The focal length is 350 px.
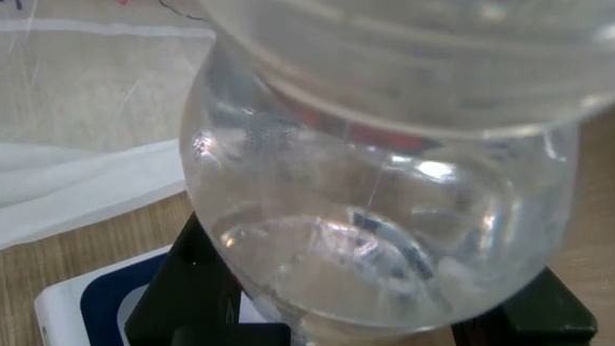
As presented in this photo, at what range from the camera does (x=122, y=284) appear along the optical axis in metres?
0.147

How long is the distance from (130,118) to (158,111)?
1.9 cm

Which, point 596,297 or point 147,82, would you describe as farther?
point 596,297

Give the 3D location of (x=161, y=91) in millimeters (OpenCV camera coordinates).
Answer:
(-108, -60, 253)

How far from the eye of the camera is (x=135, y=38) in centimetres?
26.3

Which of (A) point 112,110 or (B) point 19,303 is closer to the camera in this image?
(B) point 19,303

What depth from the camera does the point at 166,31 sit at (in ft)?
0.914

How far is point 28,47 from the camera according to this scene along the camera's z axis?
221mm

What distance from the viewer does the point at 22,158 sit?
0.622 feet

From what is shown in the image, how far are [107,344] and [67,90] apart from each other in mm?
172

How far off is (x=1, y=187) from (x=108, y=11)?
0.506 feet

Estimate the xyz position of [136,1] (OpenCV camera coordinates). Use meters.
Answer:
(-0.137, -0.137, 0.273)

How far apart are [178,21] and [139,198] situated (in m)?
0.187

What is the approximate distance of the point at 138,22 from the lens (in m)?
0.268

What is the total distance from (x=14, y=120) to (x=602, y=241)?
0.473m

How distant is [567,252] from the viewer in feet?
1.120

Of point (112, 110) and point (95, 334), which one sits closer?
point (95, 334)

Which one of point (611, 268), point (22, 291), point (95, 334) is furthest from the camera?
point (611, 268)

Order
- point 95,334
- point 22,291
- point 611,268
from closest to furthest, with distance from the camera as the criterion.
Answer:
point 95,334
point 22,291
point 611,268

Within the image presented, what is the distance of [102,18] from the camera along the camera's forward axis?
0.254 m

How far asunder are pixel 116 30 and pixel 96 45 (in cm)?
2.1

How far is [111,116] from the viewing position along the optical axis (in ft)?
0.760

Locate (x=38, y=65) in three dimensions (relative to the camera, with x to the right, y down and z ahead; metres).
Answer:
(-0.175, -0.070, 0.220)
